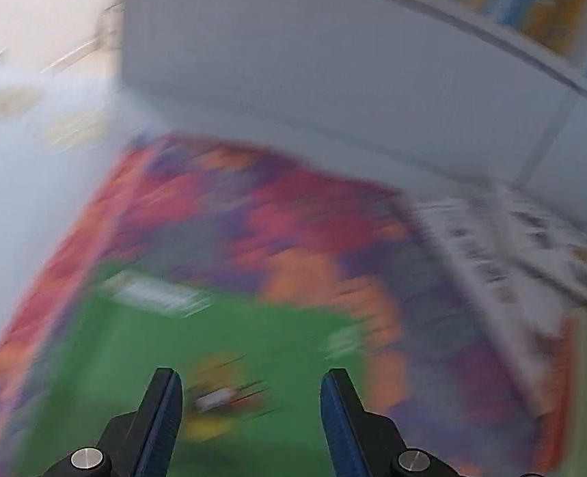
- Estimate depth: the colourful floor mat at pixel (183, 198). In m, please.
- 0.298 m
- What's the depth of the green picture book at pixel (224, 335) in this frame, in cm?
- 22.7 cm
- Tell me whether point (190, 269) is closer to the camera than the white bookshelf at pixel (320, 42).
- Yes
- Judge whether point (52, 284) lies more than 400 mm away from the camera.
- No
